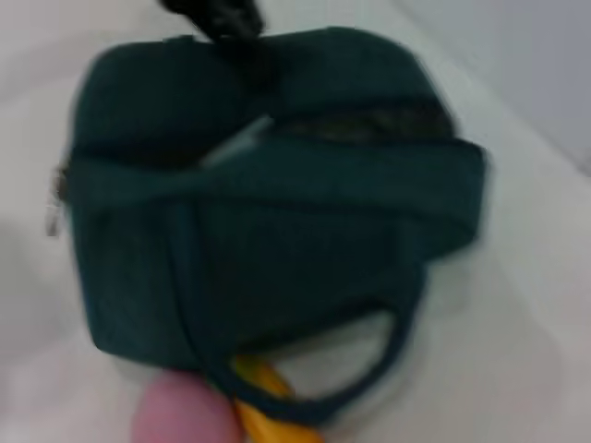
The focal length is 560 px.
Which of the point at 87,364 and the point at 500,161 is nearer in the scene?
the point at 87,364

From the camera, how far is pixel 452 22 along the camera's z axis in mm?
580

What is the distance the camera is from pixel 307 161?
28.9 cm

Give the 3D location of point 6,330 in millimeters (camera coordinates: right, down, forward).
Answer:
(-204, 75, 391)

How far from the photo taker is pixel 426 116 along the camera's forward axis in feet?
1.03

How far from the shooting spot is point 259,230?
0.924 feet

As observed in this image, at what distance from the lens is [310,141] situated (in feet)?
0.97

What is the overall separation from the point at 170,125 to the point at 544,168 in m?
0.38

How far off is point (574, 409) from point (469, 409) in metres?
0.07

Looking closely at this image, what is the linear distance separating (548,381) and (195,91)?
1.012 ft

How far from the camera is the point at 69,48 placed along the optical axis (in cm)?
59.9

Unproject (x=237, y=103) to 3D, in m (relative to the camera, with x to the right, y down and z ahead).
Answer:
(-0.035, -0.066, 0.310)

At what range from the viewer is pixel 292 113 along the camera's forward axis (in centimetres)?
30.4

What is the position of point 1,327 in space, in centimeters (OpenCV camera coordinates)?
(-20.9, 7.2, 39.2)

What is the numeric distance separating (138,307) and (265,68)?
0.491ft

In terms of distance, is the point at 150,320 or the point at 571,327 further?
the point at 571,327

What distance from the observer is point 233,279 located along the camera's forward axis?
0.944 ft

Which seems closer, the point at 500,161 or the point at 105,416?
the point at 105,416

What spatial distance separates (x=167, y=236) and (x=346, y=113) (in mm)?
116

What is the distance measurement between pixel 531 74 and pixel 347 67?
0.27 metres

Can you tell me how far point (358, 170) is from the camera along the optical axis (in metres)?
0.29
